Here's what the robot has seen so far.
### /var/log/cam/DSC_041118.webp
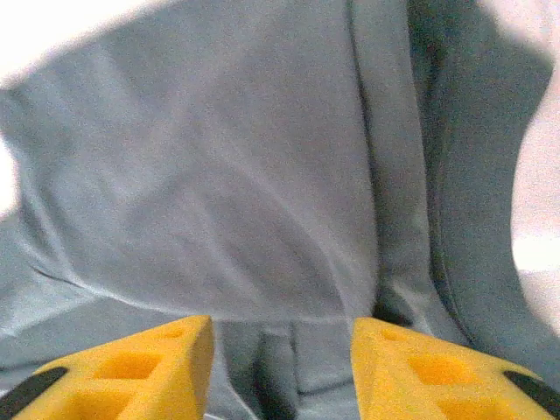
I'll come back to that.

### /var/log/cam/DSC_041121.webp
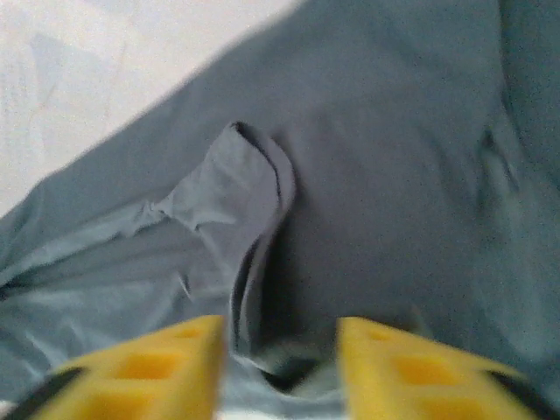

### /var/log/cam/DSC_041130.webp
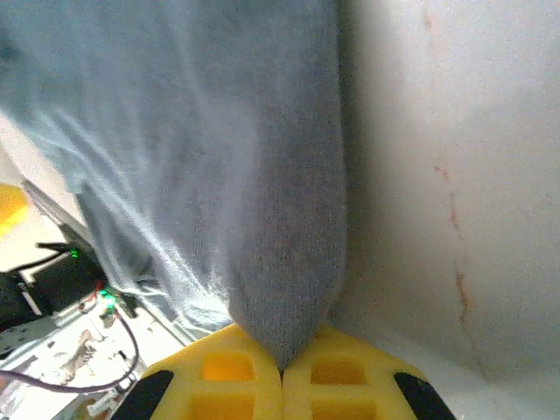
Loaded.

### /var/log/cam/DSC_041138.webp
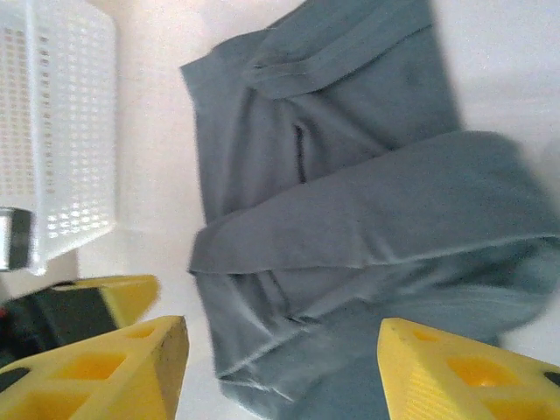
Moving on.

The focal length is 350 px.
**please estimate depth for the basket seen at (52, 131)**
36.4 cm.

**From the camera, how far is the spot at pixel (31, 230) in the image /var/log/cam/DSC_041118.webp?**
22.8 cm.

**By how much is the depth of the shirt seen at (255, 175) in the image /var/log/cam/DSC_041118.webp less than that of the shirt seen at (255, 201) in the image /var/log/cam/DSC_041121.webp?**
6.7 cm.

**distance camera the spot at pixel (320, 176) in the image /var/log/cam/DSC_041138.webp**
25.7 cm.

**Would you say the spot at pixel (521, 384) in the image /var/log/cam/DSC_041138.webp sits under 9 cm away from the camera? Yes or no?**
Yes.

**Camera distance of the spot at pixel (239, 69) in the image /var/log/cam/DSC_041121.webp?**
24.4 cm.

